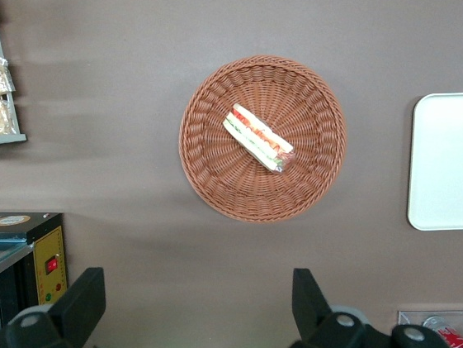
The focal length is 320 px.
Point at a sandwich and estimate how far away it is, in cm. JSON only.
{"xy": [258, 139], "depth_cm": 53.3}
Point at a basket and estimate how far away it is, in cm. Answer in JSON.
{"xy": [206, 175], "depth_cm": 60.6}
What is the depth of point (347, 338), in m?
0.095
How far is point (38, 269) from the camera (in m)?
0.562
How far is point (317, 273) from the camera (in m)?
0.656
